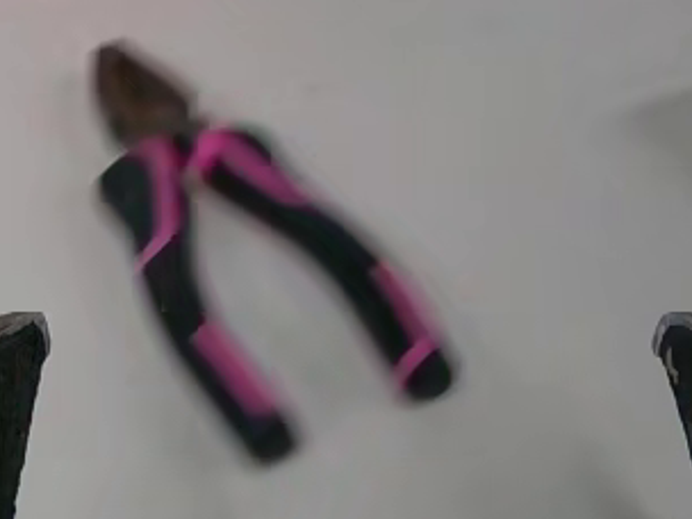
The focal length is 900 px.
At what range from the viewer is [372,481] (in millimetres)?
182

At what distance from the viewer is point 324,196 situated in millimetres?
251

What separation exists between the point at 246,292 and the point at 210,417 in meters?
0.04

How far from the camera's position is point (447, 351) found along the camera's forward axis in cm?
21.0

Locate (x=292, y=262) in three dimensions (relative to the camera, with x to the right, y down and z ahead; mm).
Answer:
(-14, 1, 229)

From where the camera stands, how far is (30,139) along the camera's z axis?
10.48 inches

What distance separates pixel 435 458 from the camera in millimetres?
188

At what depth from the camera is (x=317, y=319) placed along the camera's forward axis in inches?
8.48

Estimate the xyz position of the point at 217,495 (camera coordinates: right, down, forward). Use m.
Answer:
(-0.026, 0.047, 0.177)

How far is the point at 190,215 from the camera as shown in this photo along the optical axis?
0.757 ft

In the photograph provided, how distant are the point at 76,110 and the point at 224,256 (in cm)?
8.8

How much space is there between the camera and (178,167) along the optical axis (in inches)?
9.49

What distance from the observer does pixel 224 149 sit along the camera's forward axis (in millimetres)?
240

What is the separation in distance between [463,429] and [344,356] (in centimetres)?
3.2

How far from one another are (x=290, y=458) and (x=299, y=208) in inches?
2.81

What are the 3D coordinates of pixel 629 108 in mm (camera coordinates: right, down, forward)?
(89, -48, 291)

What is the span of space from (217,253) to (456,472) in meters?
0.09
